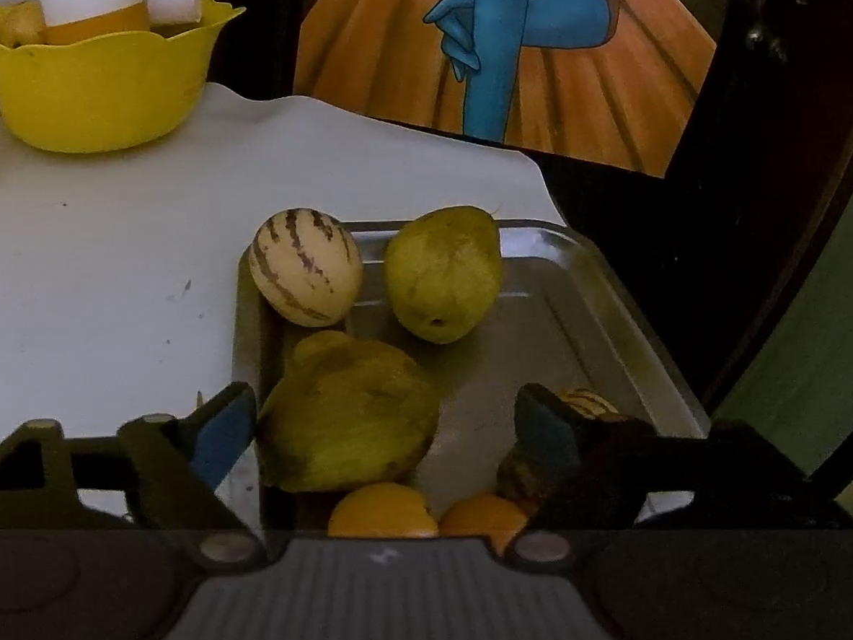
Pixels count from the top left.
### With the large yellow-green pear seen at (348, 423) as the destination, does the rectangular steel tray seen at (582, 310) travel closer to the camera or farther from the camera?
closer

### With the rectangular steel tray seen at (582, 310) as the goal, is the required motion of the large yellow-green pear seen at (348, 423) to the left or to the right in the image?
right

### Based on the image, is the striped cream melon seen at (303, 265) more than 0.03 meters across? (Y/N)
Y

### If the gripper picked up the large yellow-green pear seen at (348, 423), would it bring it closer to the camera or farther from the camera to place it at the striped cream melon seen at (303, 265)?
farther

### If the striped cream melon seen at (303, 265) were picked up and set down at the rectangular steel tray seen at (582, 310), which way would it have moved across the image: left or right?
right

